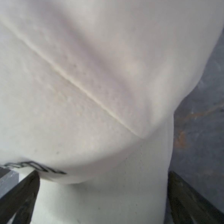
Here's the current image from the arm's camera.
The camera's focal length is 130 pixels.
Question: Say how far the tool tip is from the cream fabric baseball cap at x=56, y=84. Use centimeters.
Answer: 7.6

